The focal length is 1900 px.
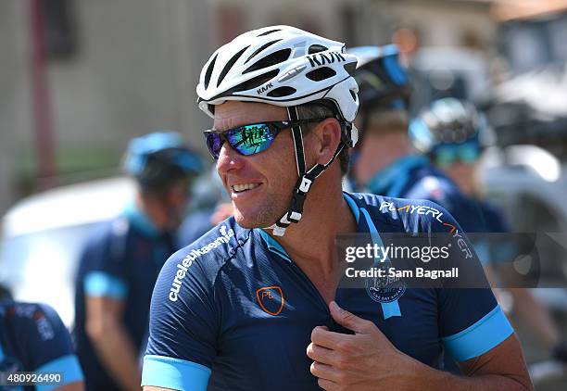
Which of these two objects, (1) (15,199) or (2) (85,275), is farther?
(1) (15,199)

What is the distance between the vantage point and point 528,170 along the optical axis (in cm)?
1473

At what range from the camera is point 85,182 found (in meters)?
23.9

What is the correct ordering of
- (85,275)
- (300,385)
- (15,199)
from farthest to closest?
1. (15,199)
2. (85,275)
3. (300,385)

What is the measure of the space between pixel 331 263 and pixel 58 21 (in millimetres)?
40248

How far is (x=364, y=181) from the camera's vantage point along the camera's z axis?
930cm

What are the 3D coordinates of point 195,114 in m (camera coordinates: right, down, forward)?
(-2.05, -1.90, 44.59)

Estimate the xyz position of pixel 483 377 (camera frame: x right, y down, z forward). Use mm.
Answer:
(549, 501, 5238)

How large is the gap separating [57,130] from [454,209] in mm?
36245

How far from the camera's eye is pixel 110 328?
35.6ft

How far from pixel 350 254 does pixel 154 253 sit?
6.19 meters

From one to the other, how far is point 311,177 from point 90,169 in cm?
3885

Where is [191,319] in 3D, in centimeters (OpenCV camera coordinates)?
(-25, 33, 510)

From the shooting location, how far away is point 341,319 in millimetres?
5066

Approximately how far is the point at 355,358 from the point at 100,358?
20.6 ft

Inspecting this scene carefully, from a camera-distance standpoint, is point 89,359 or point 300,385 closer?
point 300,385

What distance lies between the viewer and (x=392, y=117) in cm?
937

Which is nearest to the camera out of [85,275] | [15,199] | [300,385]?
[300,385]

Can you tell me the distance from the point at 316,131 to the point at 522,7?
48110mm

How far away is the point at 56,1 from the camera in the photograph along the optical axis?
45.1 metres

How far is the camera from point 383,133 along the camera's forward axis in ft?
30.6

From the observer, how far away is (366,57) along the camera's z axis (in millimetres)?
9242

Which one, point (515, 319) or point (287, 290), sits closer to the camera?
point (287, 290)
